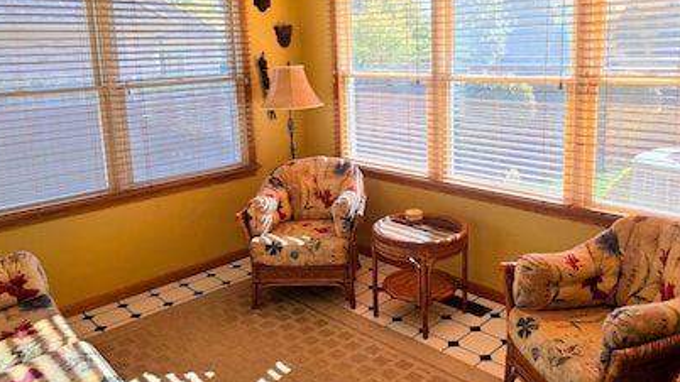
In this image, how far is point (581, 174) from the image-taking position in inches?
111

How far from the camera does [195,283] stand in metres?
3.96

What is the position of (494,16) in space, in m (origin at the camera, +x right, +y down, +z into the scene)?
(0.91, -1.03, 3.05)

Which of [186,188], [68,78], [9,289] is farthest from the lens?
[186,188]

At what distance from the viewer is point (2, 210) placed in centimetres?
327

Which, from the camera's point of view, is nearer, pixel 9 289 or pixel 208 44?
pixel 9 289

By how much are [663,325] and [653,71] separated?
128 cm

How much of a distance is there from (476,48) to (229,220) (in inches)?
88.8

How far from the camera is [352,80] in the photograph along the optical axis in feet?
13.5

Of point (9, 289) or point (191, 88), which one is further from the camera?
point (191, 88)

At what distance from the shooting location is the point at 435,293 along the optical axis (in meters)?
3.19

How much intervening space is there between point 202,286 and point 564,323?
2513mm

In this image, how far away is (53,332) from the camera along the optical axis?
2.46m

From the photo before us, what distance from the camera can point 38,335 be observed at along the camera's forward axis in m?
2.44

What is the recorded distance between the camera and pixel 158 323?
3.39m

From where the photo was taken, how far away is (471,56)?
3.24m

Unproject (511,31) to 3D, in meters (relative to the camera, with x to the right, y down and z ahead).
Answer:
(0.99, -0.92, 2.99)

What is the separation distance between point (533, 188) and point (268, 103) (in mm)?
1833

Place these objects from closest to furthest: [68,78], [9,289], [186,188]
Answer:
[9,289] → [68,78] → [186,188]

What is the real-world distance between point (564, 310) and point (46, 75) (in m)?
3.09

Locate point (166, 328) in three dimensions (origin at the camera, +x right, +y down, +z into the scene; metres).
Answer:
(-1.00, 0.79, 3.33)

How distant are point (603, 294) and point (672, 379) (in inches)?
22.4

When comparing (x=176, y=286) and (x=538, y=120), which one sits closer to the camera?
(x=538, y=120)
